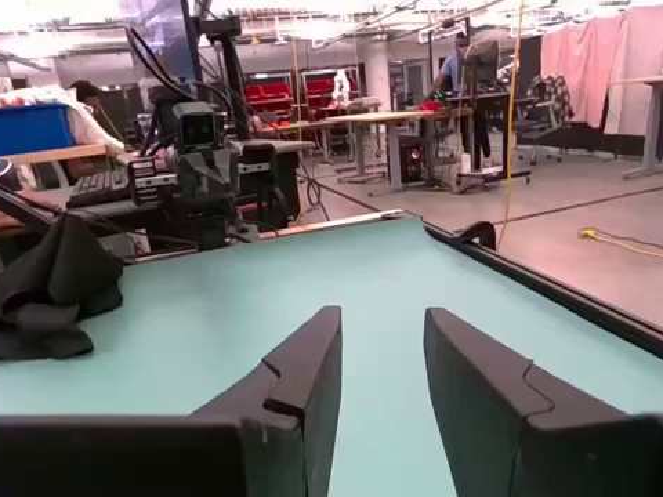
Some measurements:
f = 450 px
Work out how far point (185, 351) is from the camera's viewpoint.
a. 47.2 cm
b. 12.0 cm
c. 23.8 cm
a. 47.2 cm
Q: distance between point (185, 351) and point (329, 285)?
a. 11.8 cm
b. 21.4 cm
b. 21.4 cm
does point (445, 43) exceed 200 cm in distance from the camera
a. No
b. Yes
b. Yes
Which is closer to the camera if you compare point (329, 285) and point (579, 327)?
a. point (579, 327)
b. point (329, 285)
a. point (579, 327)
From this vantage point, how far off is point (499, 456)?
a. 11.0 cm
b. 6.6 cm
b. 6.6 cm
